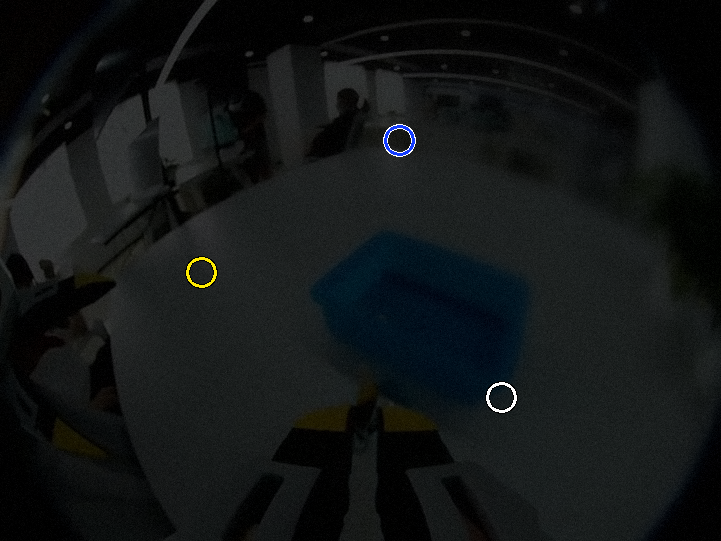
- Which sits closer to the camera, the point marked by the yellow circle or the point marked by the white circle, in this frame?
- the point marked by the white circle
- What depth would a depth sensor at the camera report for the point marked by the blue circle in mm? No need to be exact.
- 3136 millimetres
